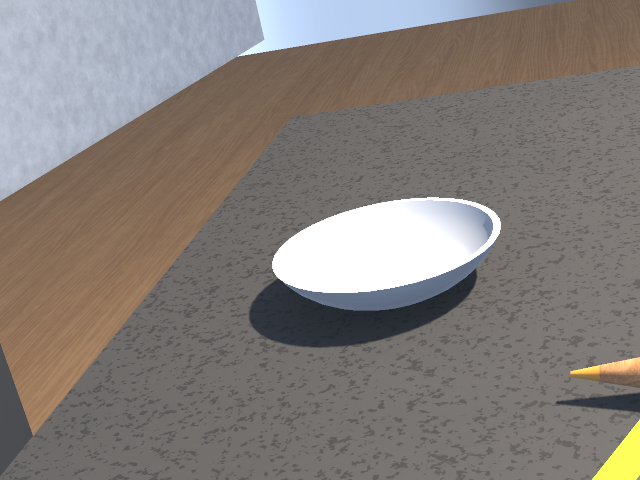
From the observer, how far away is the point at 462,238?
1.463 feet

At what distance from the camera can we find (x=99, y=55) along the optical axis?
165.56 inches

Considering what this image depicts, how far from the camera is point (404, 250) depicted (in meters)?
0.459

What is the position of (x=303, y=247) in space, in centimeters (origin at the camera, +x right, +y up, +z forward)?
(-0.7, -0.3, 45.6)

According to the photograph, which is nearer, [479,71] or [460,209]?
[460,209]

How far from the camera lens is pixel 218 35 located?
5.086 meters

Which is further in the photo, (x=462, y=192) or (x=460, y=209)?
(x=462, y=192)

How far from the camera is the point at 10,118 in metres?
3.712

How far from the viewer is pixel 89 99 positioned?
4133 millimetres

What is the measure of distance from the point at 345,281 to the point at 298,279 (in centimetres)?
2.1

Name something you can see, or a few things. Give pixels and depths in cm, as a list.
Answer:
- bowl [388,253]: 46.0 cm

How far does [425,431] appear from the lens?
33.1cm

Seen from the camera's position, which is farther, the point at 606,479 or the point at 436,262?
the point at 436,262

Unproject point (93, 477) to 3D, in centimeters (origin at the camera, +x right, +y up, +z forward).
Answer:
(-7.4, -7.8, 34.7)

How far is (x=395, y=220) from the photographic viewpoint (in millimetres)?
470

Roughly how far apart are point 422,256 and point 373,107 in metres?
0.281

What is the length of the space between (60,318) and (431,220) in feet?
7.187
